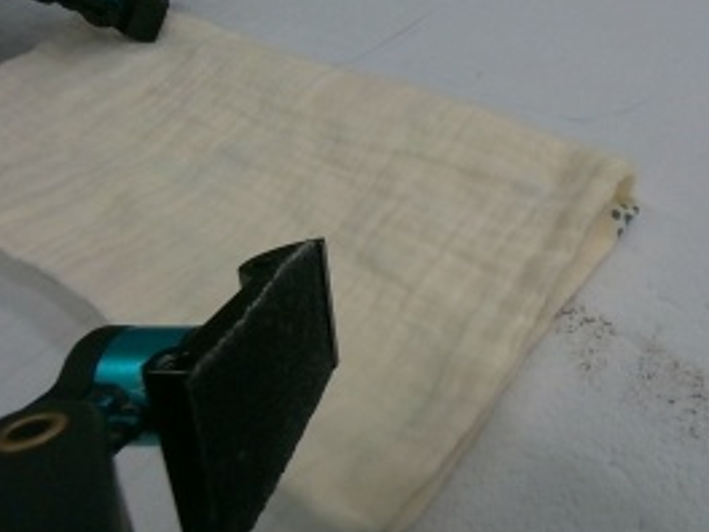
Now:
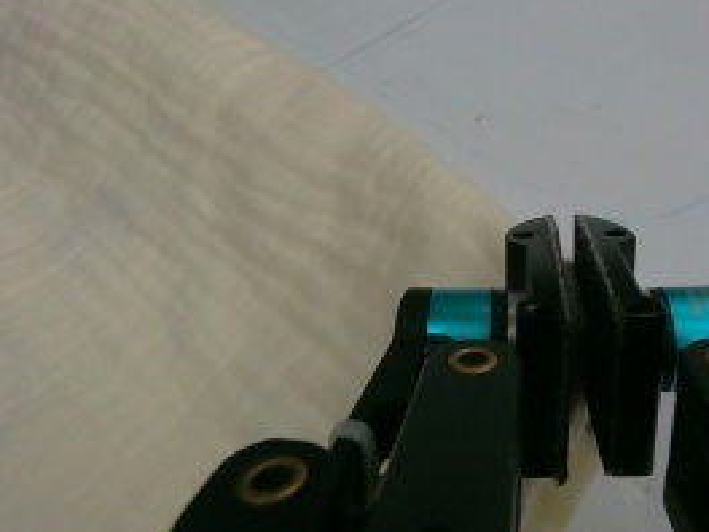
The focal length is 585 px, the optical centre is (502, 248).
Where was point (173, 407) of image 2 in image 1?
hidden
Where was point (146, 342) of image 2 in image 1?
[277, 223]
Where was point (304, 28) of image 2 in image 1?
[335, 38]
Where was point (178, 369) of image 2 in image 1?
[304, 234]
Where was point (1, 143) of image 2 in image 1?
[128, 130]
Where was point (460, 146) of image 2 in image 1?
[469, 93]
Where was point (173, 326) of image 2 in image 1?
[293, 213]
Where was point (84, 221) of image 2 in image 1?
[207, 166]
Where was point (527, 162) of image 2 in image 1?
[518, 97]
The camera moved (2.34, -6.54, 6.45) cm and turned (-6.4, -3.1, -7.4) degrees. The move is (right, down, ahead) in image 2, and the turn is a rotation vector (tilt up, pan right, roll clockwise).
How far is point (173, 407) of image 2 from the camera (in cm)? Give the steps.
In image 1: hidden, so can't triangulate
Estimated depth ≈ 13.5 cm
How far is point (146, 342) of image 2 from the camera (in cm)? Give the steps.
In image 1: (277, 223)
Lens distortion: small
With the camera's turn undone = (277, 223) rotated by (6.4, 3.1, 7.4) degrees = (319, 131)
Parallax in y = 131 − 342 = -211 px
Pixels from centre = 131 − 248 = -117 px
Depth = (focal length × move down − pixels from centre × move ahead) / parallax = (585 × (-6.54) − (-117) × 6.45) / (-211) = (-3825.9 − (-754.65)) / (-211) = -3071.25 / (-211) = 14.6 cm
